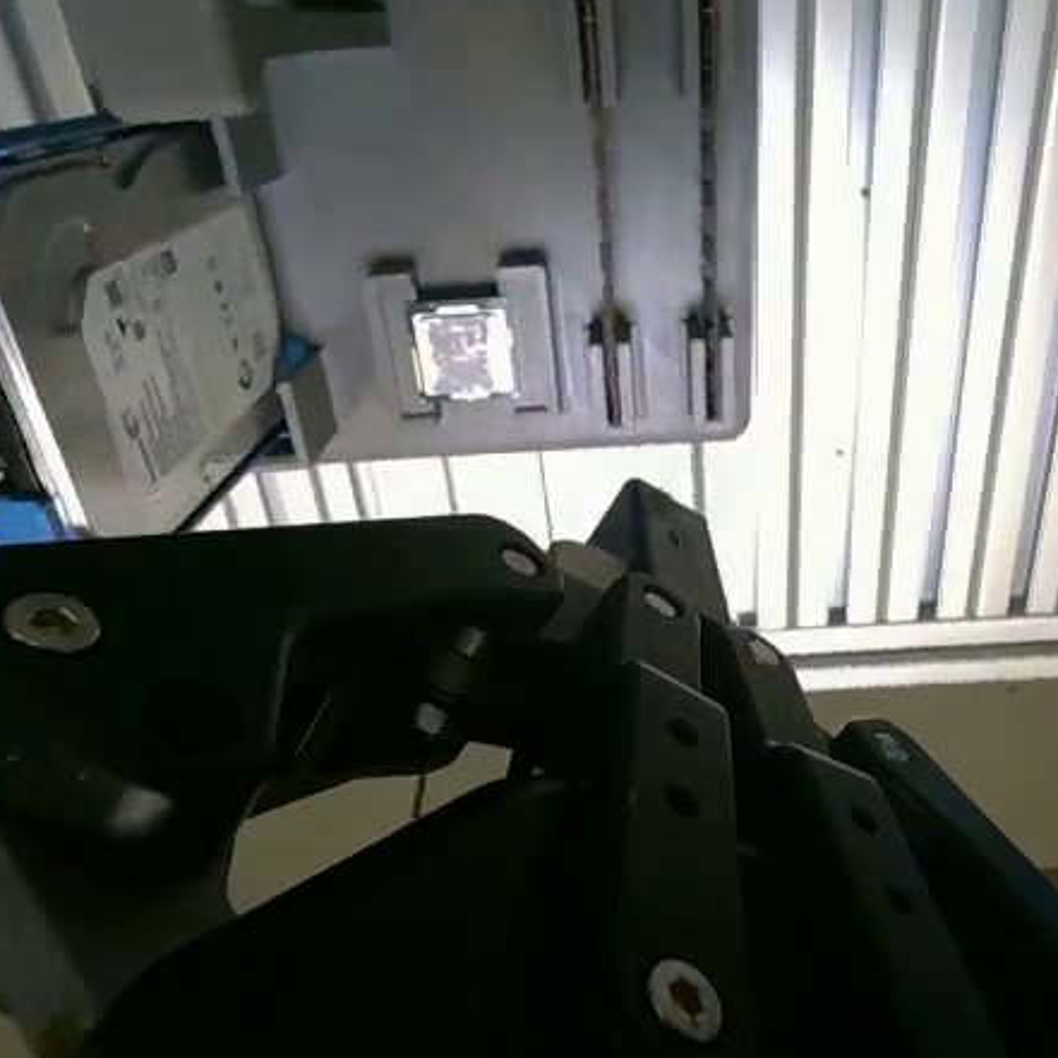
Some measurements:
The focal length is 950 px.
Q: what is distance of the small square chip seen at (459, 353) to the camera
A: I'd estimate 34.1 centimetres.
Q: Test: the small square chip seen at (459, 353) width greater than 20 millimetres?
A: yes
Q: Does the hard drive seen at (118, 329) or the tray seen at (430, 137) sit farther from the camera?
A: The farther one is the tray.
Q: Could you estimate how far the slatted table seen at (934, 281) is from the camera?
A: Roughly 34.6 centimetres from the viewpoint.
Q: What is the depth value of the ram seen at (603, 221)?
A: I'd say 32.7 centimetres.
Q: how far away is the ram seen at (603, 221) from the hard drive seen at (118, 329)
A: ~16.0 centimetres
